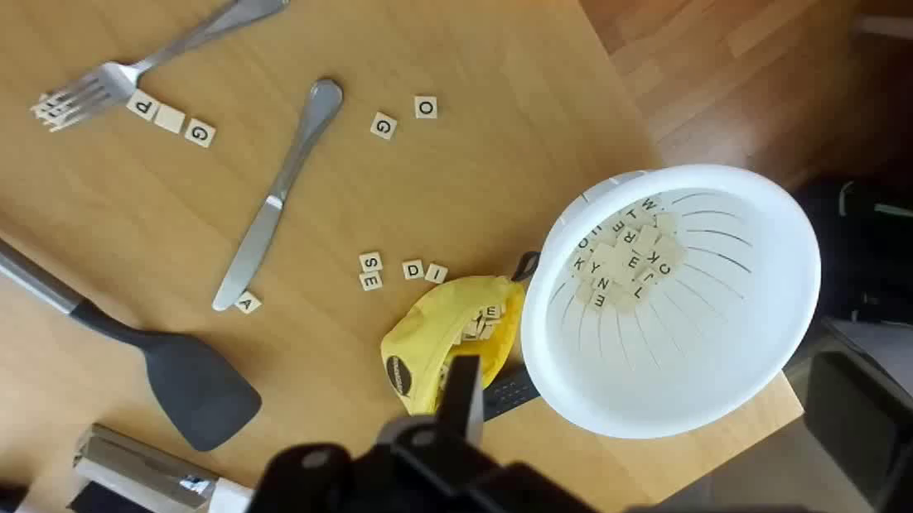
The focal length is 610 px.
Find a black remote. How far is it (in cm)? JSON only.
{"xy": [513, 390], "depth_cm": 69.3}
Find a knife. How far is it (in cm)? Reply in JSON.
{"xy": [325, 93], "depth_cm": 51.9}
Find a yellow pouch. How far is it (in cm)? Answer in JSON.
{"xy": [420, 350], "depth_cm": 61.4}
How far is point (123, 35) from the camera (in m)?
0.476
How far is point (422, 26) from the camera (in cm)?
51.3
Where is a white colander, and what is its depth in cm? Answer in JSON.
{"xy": [649, 365], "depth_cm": 61.9}
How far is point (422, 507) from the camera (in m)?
0.114
